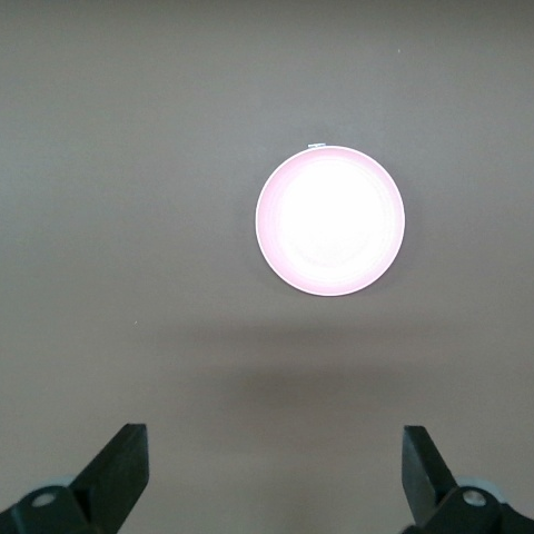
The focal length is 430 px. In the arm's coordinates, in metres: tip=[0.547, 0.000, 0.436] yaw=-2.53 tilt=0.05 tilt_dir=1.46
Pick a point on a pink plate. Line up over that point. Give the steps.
Pink plate: at (328, 221)
Where the gripper would land: (308, 276)
Error right in the picture ≈ 0.029 m
Error up in the picture ≈ 0.073 m
Picture right, in the arm's axes = (cos(yaw), sin(yaw)) = (cos(-2.53), sin(-2.53)) = (-0.819, -0.574)
Picture up, in the arm's axes = (-sin(yaw), cos(yaw)) = (0.574, -0.819)
Move = error right × picture right + error up × picture up = 0.029 × (-0.819, -0.574) + 0.073 × (0.574, -0.819) = (0.018, -0.076) m
Target = tip + move = (0.547, 0.000) + (0.018, -0.076) = (0.565, -0.076) m
Distance to move = √(0.018² + (-0.076)²) = 0.078 m
Lined up to begin with (within 0.02 m)? 0.078 ≥ 0.02, so no
